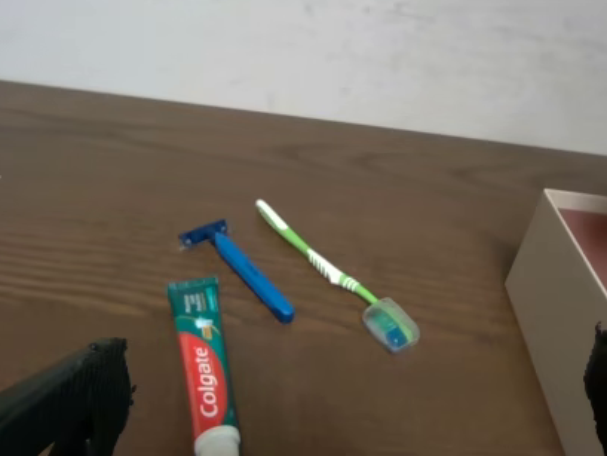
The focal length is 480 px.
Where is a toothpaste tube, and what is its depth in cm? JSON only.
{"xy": [192, 294], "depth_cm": 31.9}
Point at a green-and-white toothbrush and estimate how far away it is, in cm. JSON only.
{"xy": [391, 323], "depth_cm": 31.9}
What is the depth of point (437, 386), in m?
0.298
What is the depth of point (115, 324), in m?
0.301
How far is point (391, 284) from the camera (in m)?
0.373
